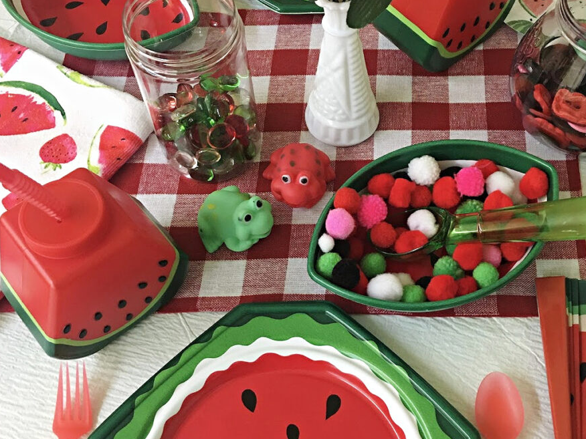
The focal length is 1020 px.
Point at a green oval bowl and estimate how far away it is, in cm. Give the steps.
Location: (439, 154)
Edges: (317, 282), (531, 154)
Apparent size = sqrt((531 - 317)^2 + (282 - 154)^2) = 249 px
Actual size ≈ 16.0 cm
Depth = focal length * actual size / apparent size = 1020 * 16.0 / 249 = 65.5 cm
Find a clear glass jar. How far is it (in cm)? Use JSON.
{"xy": [193, 74], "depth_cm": 63.5}
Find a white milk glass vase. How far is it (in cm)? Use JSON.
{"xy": [340, 75], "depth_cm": 66.5}
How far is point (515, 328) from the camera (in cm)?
63.7
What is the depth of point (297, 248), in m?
0.667
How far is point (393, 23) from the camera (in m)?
0.723
